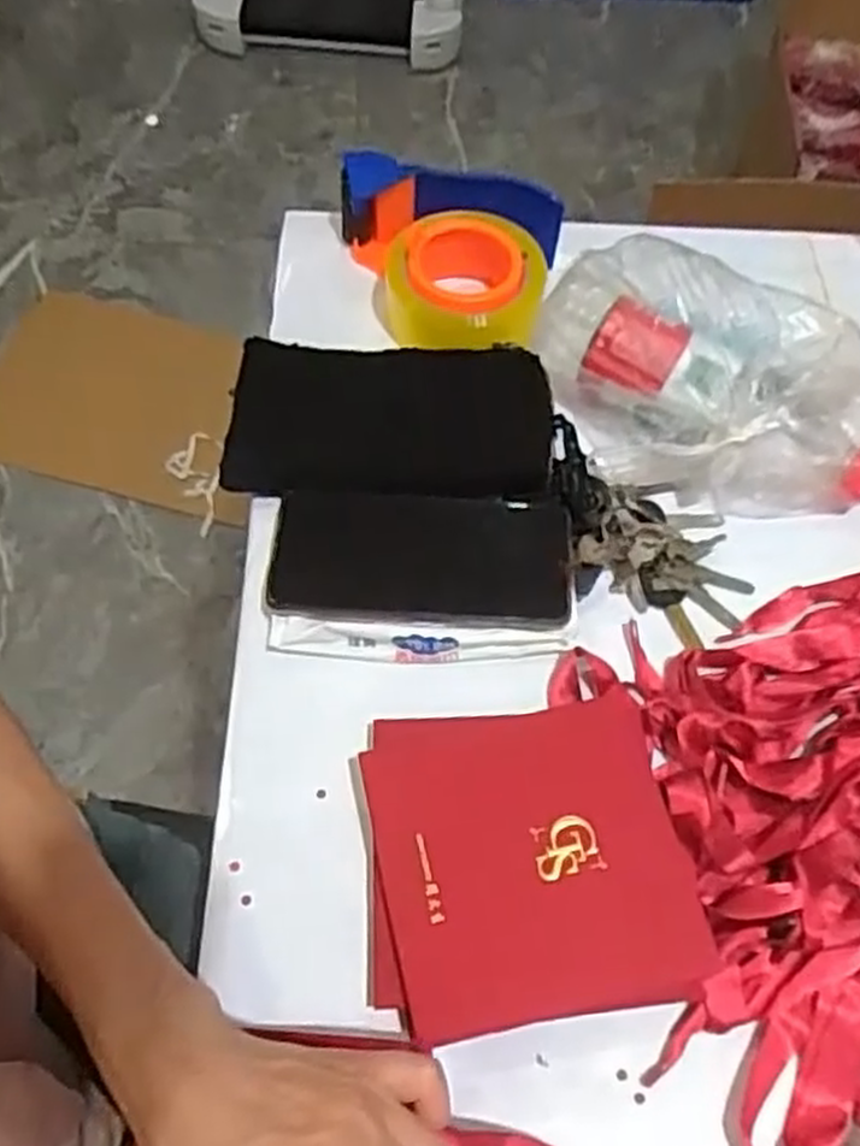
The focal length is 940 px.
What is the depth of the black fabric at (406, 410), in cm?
58.4
